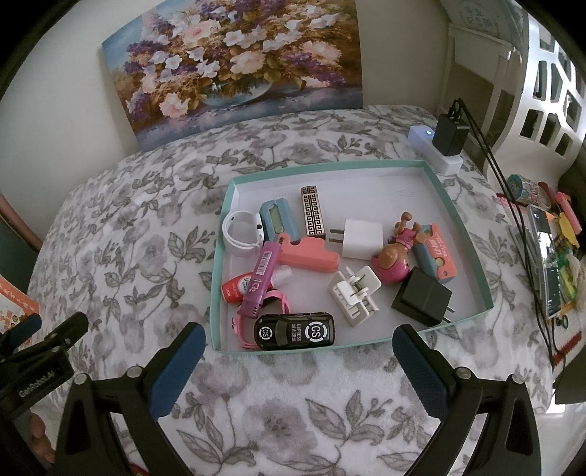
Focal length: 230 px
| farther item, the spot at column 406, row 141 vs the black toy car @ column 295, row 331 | The spot at column 406, row 141 |
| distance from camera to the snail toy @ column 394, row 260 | 19.4 cm |
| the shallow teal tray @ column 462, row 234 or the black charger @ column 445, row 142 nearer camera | The shallow teal tray |
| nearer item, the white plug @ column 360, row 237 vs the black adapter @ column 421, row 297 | The black adapter |
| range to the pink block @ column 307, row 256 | 22.8 cm |
